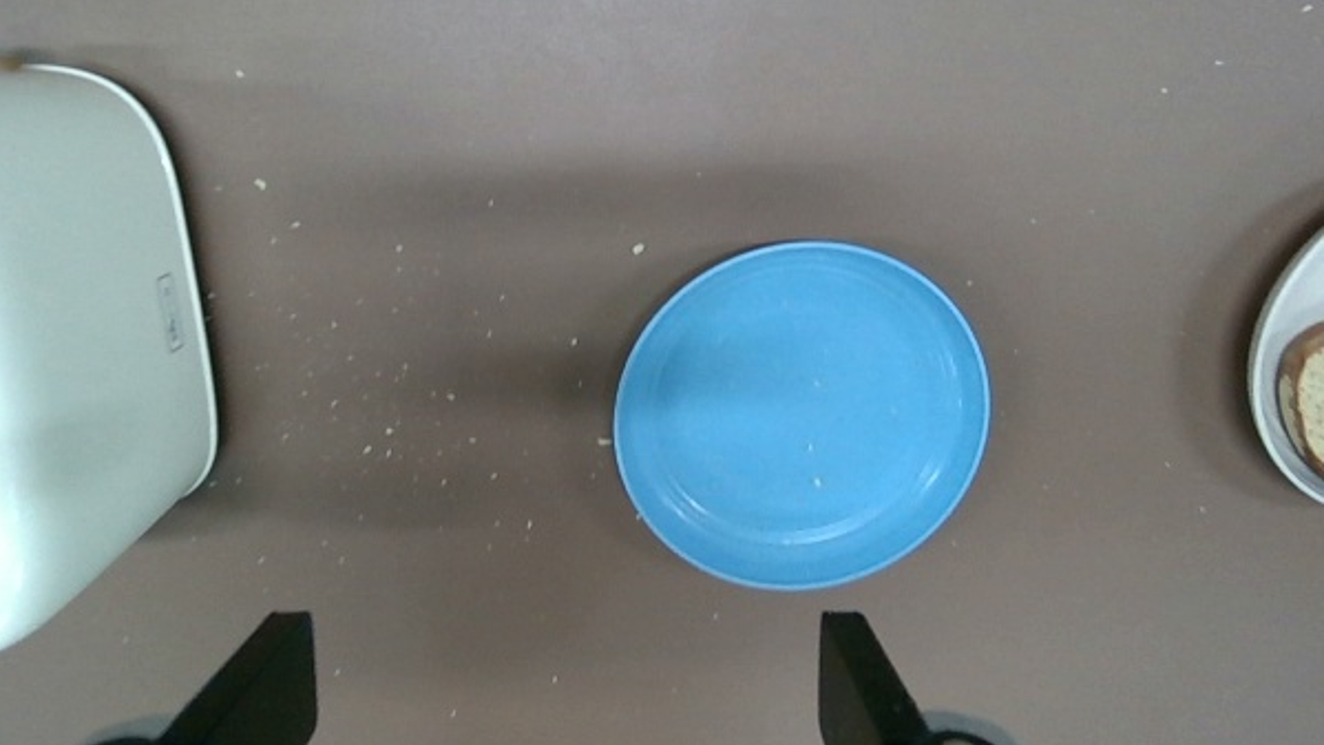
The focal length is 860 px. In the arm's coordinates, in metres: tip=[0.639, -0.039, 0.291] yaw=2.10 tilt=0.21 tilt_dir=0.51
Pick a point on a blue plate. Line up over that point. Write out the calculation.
Blue plate: pixel (801, 434)
Where the gripper would land: (605, 255)
Gap right in the picture ≈ 0.105 m
Gap up in the picture ≈ -0.102 m
Picture right, in the arm's axes = (cos(yaw), sin(yaw)) = (cos(2.10), sin(2.10)) = (-0.505, 0.863)
Picture up, in the arm's axes = (-sin(yaw), cos(yaw)) = (-0.863, -0.505)
Move = gap right × picture right + gap up × picture up = 0.105 × (-0.505, 0.863) + (-0.102) × (-0.863, -0.505) = (0.035, 0.142) m
Goal = tip + move = (0.639, -0.039) + (0.035, 0.142) = (0.674, 0.103) m
Distance to move = √(0.035² + 0.142²) = 0.146 m
Already lined up (within 0.02 m)? 0.146 ≥ 0.02, so no
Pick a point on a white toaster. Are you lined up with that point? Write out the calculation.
White toaster: pixel (65, 423)
Where the gripper would land: (605, 255)
Gap right in the picture ≈ -0.209 m
Gap up in the picture ≈ -0.029 m
Picture right, in the arm's axes = (cos(yaw), sin(yaw)) = (cos(2.10), sin(2.10)) = (-0.505, 0.863)
Picture up, in the arm's axes = (-sin(yaw), cos(yaw)) = (-0.863, -0.505)
Move = gap right × picture right + gap up × picture up = -0.209 × (-0.505, 0.863) + (-0.029) × (-0.863, -0.505) = (0.131, -0.166) m
Goal = tip + move = (0.639, -0.039) + (0.131, -0.166) = (0.770, -0.205) m
Distance to move = √(0.131² + (-0.166)²) = 0.211 m
Lined up (within 0.02 m)? 0.211 ≥ 0.02, so no
